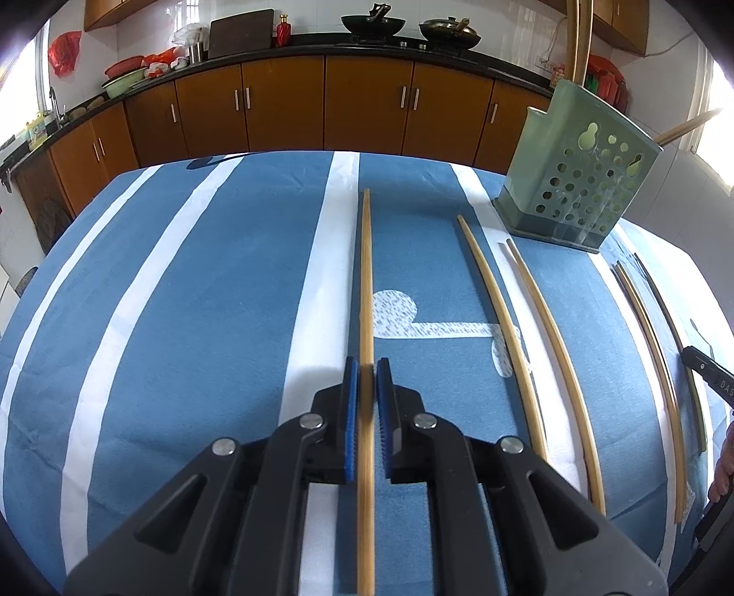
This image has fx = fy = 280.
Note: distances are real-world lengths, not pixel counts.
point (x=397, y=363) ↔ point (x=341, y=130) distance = 1310 mm.
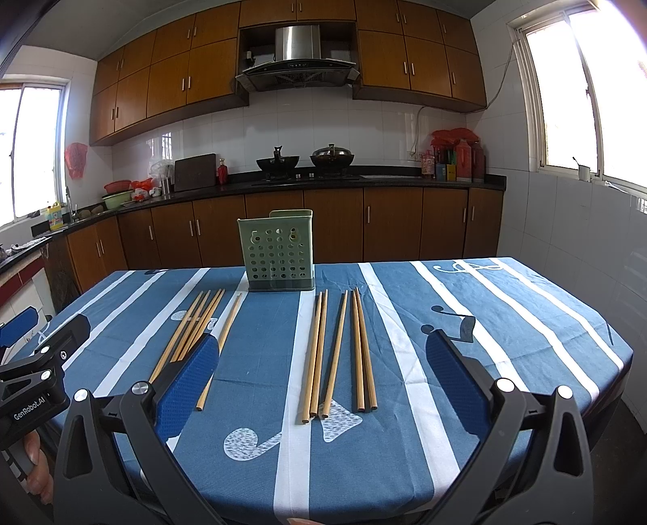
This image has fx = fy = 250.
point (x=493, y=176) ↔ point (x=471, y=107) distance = 662 mm.
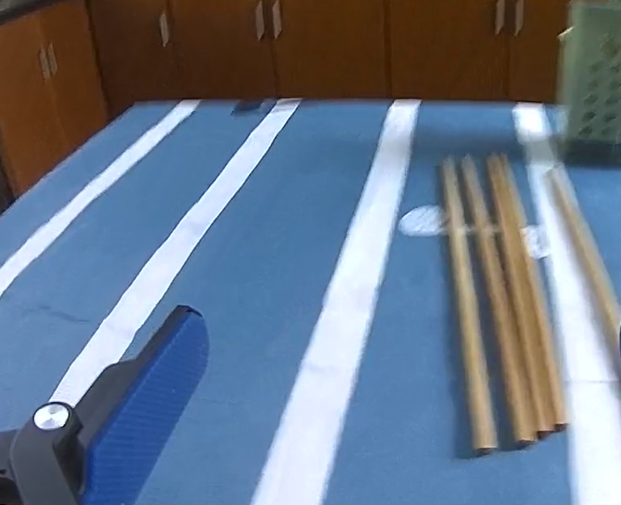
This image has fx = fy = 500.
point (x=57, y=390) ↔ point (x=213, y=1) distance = 1540 mm.
